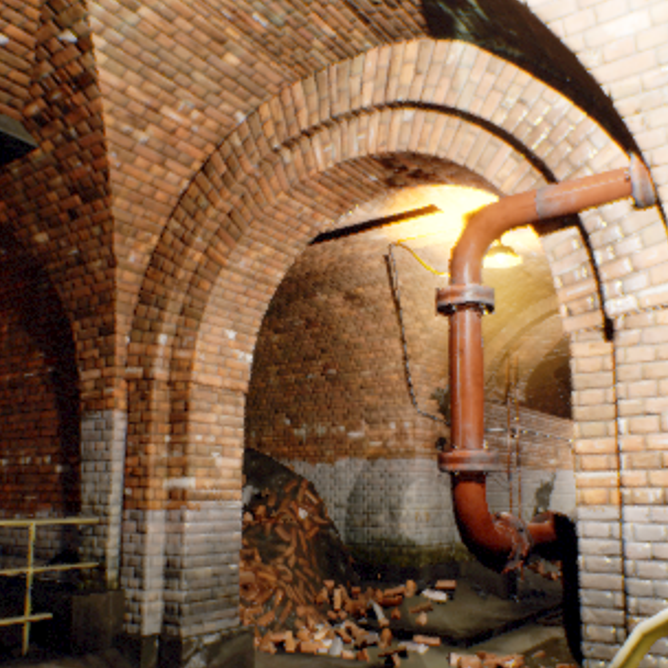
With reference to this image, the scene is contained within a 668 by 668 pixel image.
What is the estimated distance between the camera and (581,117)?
4.20 m

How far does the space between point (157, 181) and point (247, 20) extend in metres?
1.54

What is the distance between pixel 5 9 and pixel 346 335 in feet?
22.0

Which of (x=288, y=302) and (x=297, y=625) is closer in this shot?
(x=297, y=625)

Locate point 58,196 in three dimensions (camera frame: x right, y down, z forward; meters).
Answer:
(-2.34, -1.13, 6.10)

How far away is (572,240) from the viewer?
4.23 metres

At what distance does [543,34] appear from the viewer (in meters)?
4.01

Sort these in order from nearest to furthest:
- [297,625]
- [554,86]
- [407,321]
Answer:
[554,86], [297,625], [407,321]

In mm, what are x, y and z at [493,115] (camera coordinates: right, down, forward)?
(991, -1337, 4562)

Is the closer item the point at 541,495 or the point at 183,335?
the point at 183,335

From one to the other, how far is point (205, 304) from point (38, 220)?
1749 mm

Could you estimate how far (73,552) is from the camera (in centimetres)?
641

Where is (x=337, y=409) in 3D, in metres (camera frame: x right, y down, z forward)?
(0.04, 1.26, 11.17)

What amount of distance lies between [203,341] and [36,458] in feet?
8.03

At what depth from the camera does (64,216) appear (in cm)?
619

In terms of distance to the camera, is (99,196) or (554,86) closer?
(554,86)

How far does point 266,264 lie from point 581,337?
302cm

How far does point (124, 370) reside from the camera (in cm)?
620

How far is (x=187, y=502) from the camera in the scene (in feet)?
18.8

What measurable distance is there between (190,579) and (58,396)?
8.16ft

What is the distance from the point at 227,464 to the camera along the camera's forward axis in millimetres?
6177

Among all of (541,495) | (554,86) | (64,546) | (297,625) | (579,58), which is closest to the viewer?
(579,58)

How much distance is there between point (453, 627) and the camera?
830 cm
